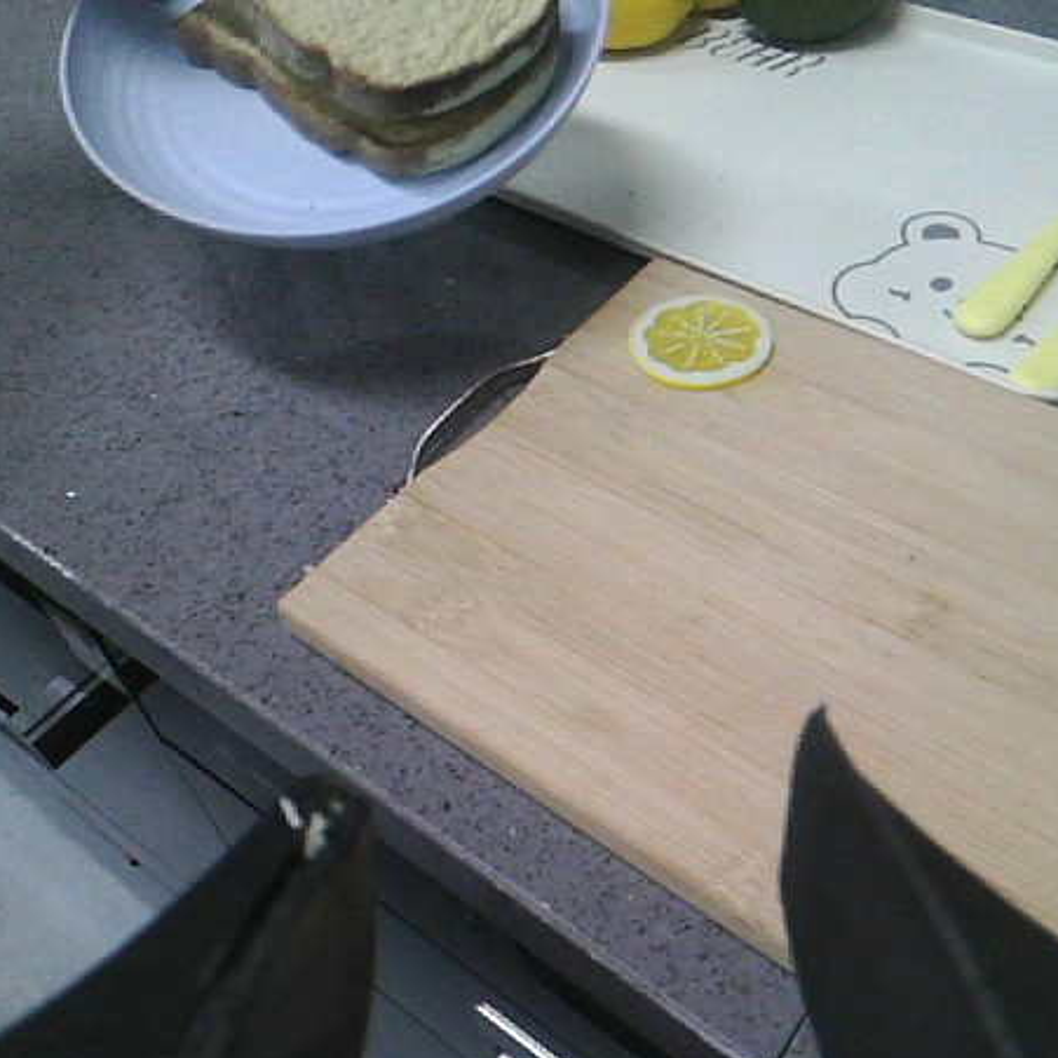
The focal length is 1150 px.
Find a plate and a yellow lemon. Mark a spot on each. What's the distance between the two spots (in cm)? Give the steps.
Plate: pixel (191, 141), depth ≈ 49.4 cm
Yellow lemon: pixel (690, 341), depth ≈ 47.2 cm
Difference across the image ≈ 22.8 cm
Depth difference = 49.4 - 47.2 = 2.2 cm
Total distance = √(difference across the image² + depth difference²) = √(22.8² + 2.2²) = 22.9 cm
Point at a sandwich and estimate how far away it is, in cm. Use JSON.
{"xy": [409, 87], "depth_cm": 43.9}
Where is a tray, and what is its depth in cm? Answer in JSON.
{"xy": [864, 177], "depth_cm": 56.8}
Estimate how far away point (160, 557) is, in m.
0.444
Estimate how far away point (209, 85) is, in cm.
50.9
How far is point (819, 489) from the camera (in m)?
0.419
